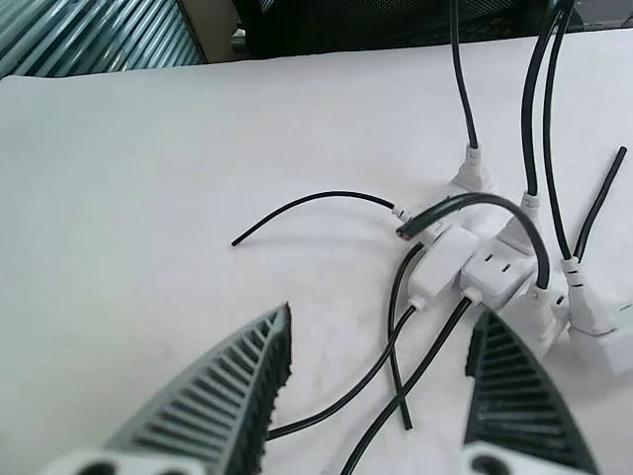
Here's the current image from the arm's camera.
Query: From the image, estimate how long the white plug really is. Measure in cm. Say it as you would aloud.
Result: Five centimetres
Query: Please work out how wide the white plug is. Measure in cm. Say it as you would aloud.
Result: Two centimetres
